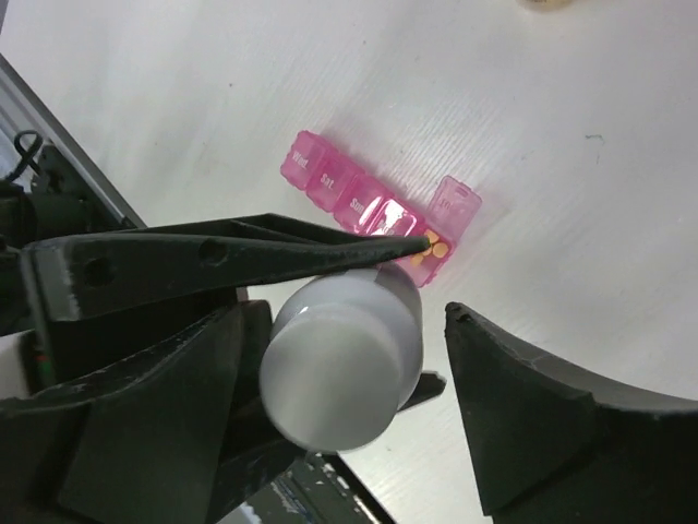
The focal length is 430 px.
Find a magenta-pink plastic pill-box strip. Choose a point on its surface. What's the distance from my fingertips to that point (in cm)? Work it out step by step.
Where the fingertips would meet: pixel (343, 311), depth ≈ 14.9 cm
Magenta-pink plastic pill-box strip: pixel (333, 180), depth ≈ 30.4 cm
Forward = object depth − fingertip depth = 30.4 − 14.9 = 15.5 cm
Right of the fingertips ≈ -0.9 cm
Down from the fingertips ≈ -7.6 cm
Straight-line distance = √(forward² + right² + down²) = √(15.5² + (-0.9)² + (-7.6)²) = 17.3 cm
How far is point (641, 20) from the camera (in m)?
0.23
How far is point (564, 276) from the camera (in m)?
0.26
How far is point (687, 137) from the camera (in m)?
0.23
